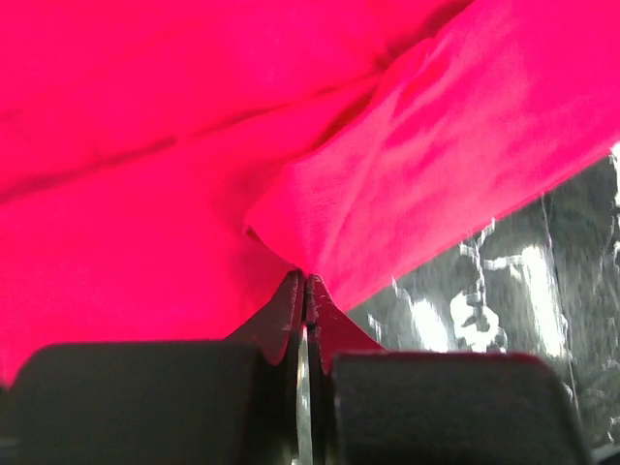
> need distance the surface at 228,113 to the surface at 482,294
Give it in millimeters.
164 mm
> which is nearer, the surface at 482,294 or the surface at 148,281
the surface at 148,281
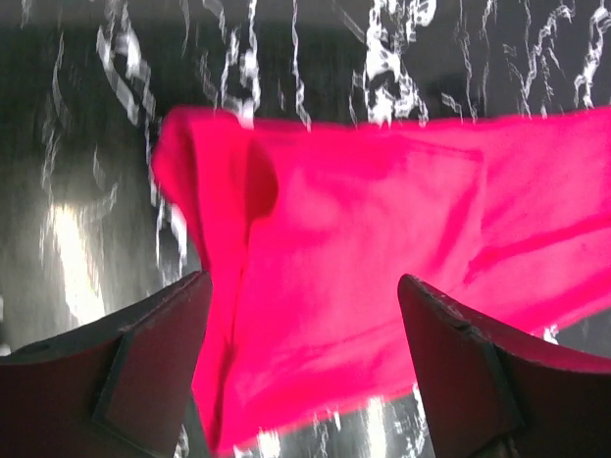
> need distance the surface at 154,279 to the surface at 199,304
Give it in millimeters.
119 mm
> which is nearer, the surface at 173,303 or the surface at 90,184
the surface at 173,303
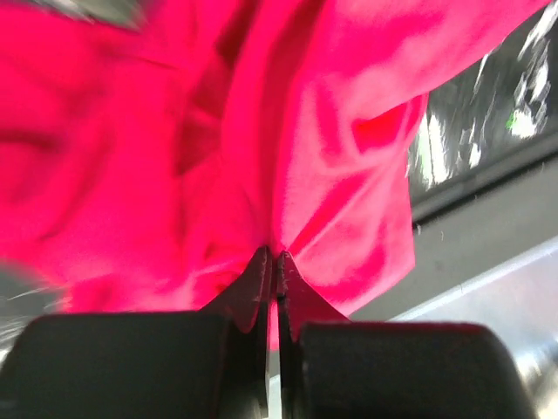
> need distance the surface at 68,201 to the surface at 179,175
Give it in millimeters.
57 mm
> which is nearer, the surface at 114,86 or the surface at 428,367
the surface at 428,367
